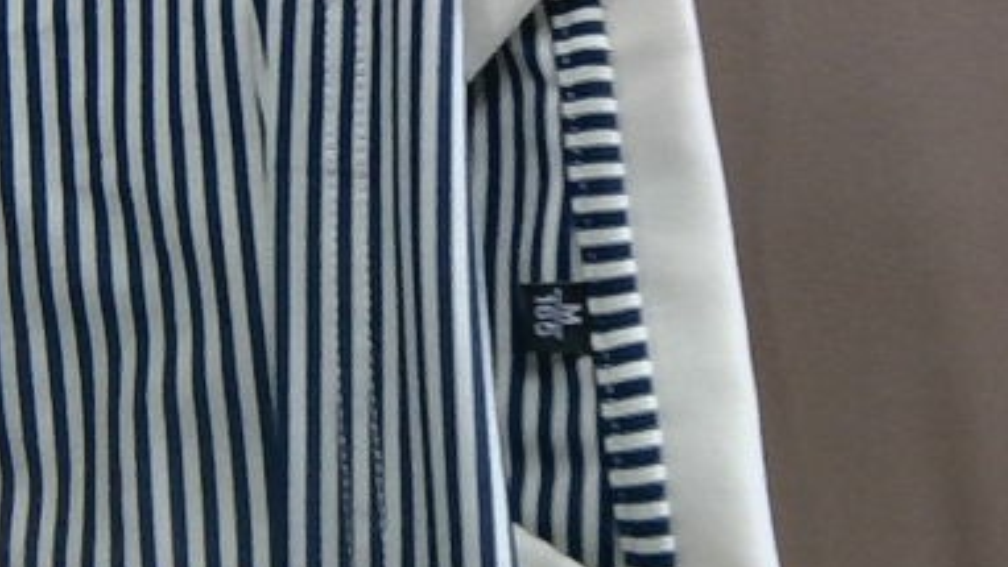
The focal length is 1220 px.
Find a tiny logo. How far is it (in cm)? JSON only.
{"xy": [550, 307], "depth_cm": 24.3}
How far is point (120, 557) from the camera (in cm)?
24.2
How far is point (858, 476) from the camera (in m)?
0.243
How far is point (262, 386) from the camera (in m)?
0.245
